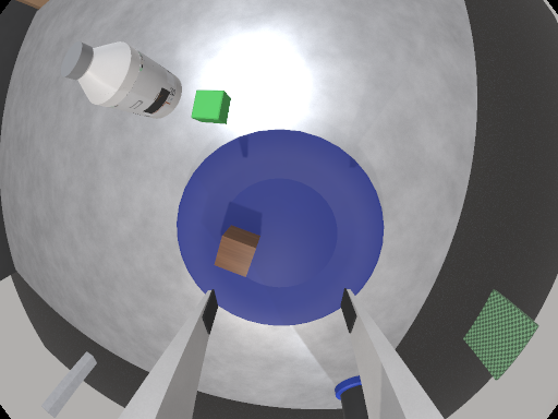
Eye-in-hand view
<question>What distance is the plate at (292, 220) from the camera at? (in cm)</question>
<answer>24.2 centimetres</answer>
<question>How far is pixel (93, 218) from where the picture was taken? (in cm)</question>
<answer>26.0 centimetres</answer>
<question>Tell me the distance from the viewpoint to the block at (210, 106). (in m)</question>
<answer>0.190 metres</answer>
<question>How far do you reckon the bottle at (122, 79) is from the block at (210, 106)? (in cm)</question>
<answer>9.4 centimetres</answer>
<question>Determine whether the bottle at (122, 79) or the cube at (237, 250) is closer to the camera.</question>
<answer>the bottle</answer>
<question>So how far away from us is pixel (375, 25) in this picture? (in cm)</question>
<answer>18.4 centimetres</answer>
